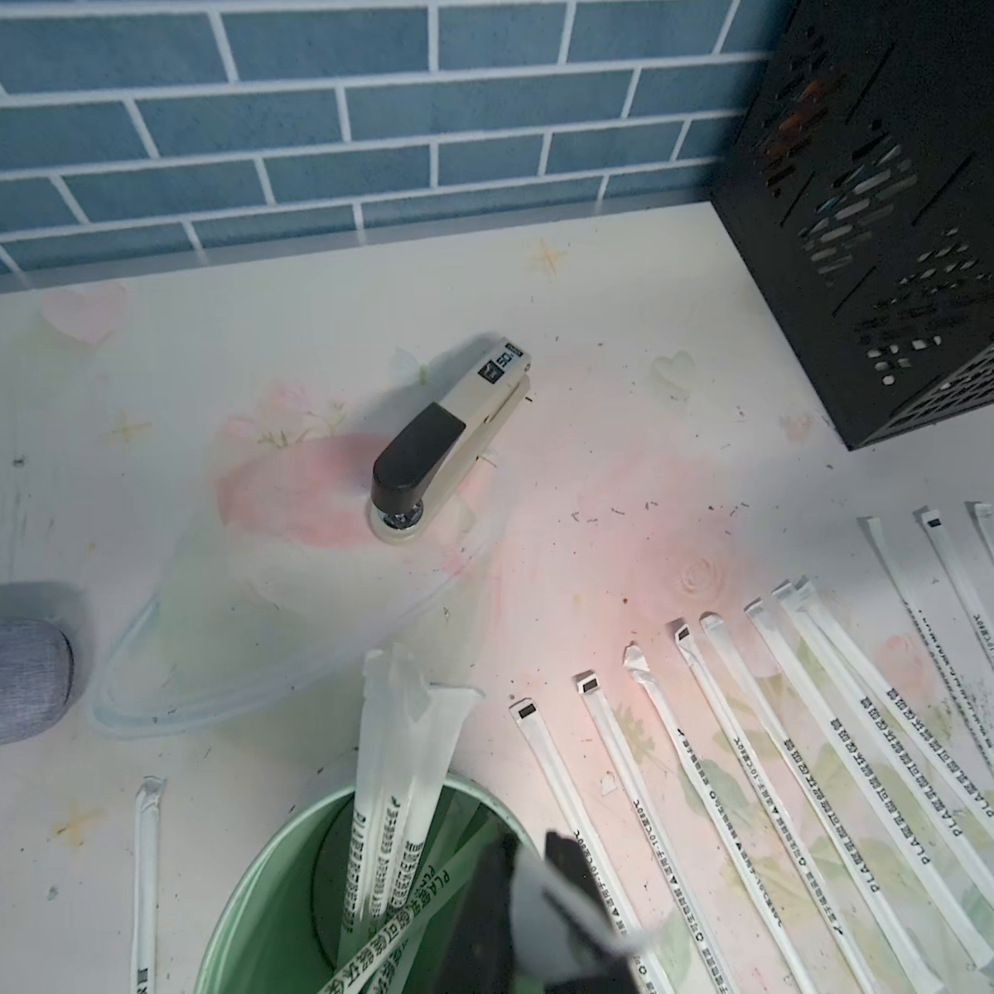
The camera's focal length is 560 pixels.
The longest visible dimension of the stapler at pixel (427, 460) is 14.8 cm.
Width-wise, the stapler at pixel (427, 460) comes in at 4.8 cm.
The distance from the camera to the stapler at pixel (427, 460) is 31.7 cm.
